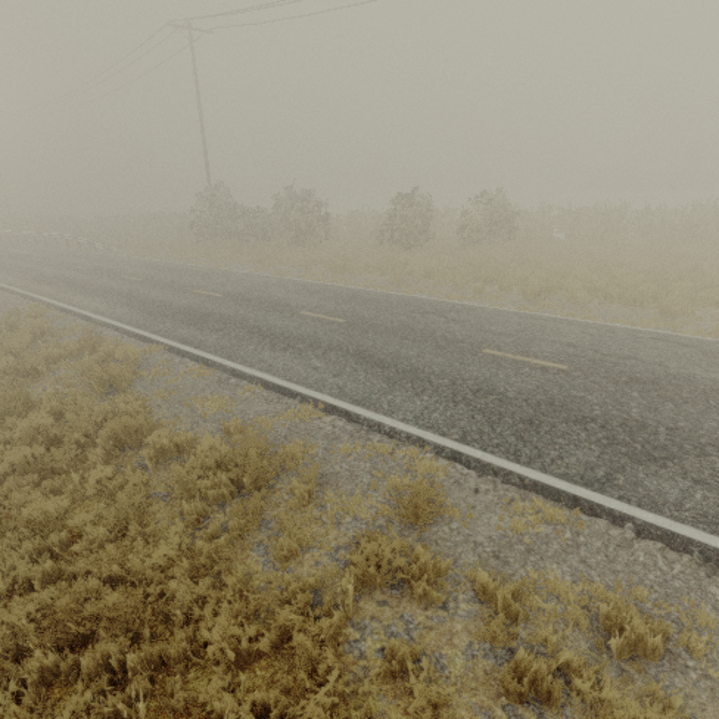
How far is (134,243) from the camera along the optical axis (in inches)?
1249

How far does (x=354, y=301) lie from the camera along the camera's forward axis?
15284 mm

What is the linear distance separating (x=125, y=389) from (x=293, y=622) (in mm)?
7670

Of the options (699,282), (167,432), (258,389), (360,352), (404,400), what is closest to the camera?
(167,432)

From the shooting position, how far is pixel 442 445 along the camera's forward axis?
7.46 meters

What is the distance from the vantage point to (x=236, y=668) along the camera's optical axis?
4.32 metres

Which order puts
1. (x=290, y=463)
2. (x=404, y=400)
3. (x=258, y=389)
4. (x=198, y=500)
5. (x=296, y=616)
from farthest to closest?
(x=258, y=389) > (x=404, y=400) > (x=290, y=463) > (x=198, y=500) > (x=296, y=616)

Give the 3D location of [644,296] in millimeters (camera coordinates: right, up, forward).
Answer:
(8149, 1736, 14523)

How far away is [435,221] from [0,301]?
21720 millimetres

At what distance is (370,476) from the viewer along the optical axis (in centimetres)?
697

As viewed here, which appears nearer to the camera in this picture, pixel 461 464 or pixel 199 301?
pixel 461 464

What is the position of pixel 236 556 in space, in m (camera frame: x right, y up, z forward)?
(-1.53, -2.44, 5.56)

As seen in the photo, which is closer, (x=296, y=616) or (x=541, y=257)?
(x=296, y=616)

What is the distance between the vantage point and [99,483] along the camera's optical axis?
668cm

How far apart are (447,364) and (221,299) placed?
9219 millimetres

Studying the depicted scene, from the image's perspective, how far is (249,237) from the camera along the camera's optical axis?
99.7 ft

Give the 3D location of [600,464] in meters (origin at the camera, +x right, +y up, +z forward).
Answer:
(3.33, -1.50, 6.79)

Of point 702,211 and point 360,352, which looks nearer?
point 360,352

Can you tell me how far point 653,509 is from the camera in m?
5.97

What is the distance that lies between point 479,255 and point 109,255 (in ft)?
71.0

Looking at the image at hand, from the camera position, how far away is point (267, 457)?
697 centimetres

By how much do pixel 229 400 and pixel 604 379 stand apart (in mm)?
7254
